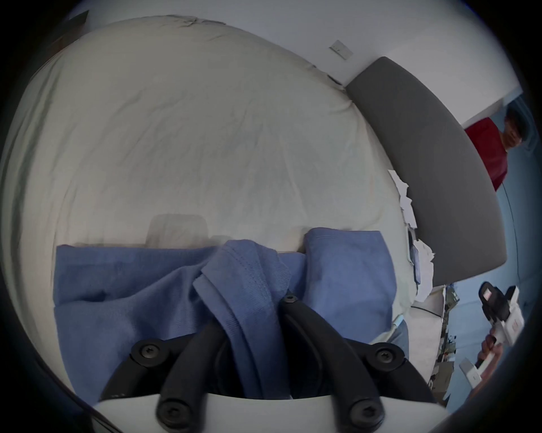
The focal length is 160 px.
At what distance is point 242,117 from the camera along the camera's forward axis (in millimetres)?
203

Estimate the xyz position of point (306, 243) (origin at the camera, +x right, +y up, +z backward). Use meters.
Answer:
(0.038, -0.029, -0.170)

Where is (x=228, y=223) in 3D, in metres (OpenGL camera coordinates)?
(-0.040, -0.006, -0.145)

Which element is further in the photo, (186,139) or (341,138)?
(341,138)

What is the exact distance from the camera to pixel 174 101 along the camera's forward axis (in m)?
0.15

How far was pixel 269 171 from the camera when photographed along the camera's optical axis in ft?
0.64

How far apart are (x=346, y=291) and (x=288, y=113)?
317 mm

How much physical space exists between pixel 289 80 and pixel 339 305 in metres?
0.56

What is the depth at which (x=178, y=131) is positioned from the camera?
145 mm

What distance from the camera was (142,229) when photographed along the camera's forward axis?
10.3cm

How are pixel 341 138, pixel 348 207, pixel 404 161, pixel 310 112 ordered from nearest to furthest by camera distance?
pixel 348 207 → pixel 310 112 → pixel 341 138 → pixel 404 161

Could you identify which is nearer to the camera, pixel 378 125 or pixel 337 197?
pixel 337 197

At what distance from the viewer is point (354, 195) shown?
0.966 feet

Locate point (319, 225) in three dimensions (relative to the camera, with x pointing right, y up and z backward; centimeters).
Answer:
(6.5, -1.2, -20.9)

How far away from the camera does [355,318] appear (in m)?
0.15

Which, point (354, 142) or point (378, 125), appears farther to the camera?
point (378, 125)

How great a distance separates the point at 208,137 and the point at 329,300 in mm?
223

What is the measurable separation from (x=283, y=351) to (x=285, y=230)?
12.4cm

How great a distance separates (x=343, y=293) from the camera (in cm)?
15.4

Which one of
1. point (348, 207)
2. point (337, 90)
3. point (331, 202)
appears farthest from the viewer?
point (337, 90)

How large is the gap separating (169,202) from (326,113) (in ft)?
1.56

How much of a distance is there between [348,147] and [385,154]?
54.9 centimetres

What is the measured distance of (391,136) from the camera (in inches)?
26.20
